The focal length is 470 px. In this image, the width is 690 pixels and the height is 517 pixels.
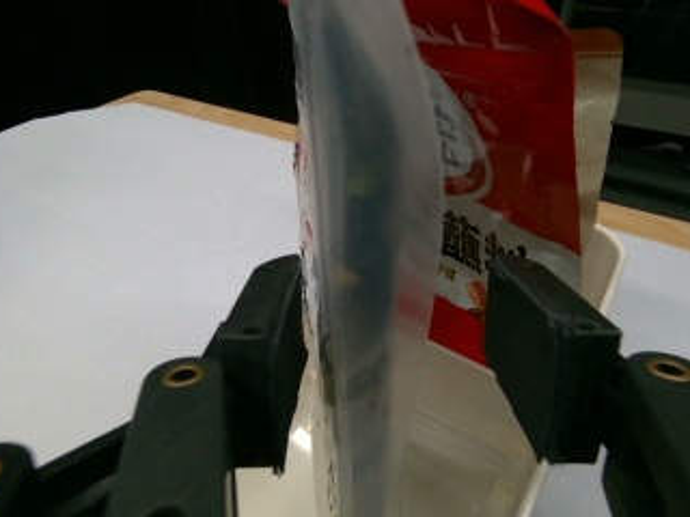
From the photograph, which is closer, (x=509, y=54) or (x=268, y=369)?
(x=268, y=369)

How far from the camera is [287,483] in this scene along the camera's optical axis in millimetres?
232

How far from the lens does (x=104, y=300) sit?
346 mm

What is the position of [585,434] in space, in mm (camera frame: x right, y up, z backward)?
(38, -28, -73)

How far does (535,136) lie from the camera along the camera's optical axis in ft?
0.444

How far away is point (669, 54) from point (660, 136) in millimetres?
383

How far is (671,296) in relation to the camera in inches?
12.86

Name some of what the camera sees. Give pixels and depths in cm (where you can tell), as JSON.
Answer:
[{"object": "red packet", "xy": [501, 130], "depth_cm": 14.3}, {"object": "clear bag", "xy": [363, 216]}]

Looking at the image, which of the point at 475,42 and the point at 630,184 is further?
the point at 630,184

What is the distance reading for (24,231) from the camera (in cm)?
42.0

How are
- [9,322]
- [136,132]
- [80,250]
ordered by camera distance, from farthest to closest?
[136,132] > [80,250] > [9,322]

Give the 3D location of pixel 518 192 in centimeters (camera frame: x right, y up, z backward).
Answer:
(5.7, 2.2, -15.4)

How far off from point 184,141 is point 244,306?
51.7cm

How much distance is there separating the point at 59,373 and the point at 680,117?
68.17 inches

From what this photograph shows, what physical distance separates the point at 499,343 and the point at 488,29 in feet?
0.277

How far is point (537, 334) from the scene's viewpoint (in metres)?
0.076

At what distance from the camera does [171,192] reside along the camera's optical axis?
18.14 inches

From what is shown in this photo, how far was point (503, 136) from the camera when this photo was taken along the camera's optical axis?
14.4cm
